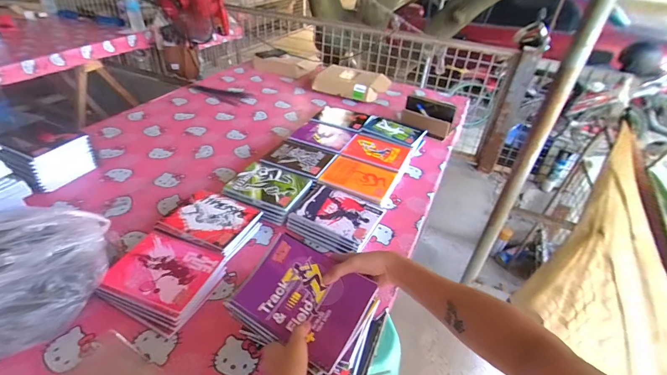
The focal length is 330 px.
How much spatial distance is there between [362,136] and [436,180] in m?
0.305

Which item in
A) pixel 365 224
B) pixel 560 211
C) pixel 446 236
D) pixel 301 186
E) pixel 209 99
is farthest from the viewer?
pixel 446 236

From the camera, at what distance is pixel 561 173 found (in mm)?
1881

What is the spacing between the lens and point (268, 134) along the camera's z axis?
1.284 metres

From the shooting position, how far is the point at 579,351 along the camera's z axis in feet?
3.889

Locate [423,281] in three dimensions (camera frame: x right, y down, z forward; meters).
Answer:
(0.138, 0.143, 0.503)

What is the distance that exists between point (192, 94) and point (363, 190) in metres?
1.057

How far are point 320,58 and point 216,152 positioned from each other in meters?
1.087

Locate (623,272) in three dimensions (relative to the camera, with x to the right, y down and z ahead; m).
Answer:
(0.906, 0.264, 1.030)

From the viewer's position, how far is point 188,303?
2.087ft

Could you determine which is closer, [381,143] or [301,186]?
[301,186]

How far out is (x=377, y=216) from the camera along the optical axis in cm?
86.9

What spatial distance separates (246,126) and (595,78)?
1.551m

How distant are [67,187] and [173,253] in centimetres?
51.4

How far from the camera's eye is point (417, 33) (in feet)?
5.606

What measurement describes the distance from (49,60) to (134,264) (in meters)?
1.994

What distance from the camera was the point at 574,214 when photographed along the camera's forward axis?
1.794 metres

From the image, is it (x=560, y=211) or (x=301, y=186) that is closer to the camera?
(x=301, y=186)

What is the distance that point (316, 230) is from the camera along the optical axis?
0.832m

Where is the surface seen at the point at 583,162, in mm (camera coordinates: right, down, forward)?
(1475, -145, 1944)

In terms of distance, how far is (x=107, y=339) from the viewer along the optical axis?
0.616 m

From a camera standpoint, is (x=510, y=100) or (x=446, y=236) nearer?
(x=510, y=100)

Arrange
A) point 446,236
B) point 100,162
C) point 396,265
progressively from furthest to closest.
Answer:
point 446,236 → point 100,162 → point 396,265
